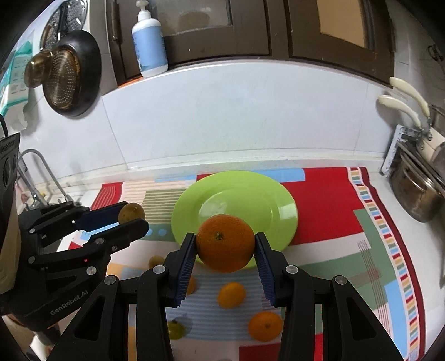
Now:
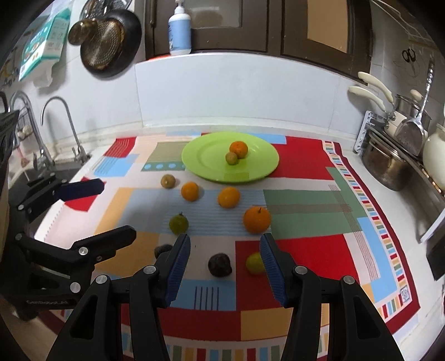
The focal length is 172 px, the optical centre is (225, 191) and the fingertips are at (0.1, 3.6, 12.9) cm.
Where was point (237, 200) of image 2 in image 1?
[242, 299]
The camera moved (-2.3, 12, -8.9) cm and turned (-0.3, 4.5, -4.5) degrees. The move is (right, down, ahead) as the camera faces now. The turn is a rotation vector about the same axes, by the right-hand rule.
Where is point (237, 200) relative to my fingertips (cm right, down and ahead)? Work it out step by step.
In image 1: (242, 299)
Lens distortion: too large to triangulate
Estimated depth ≈ 27.1 cm
Right of the camera = (x - centre x) · depth / focal length = (237 - 225) · 27.1 / 172 = 1.9 cm
Down from the camera = (y - centre y) · depth / focal length = (200 - 191) · 27.1 / 172 = 1.4 cm
Offset = (right, down, depth) - fingertips = (1.9, 1.4, 27.1) - (0.1, 3.6, 12.9) = (1.8, -2.2, 14.2) cm
Between the fingers? no
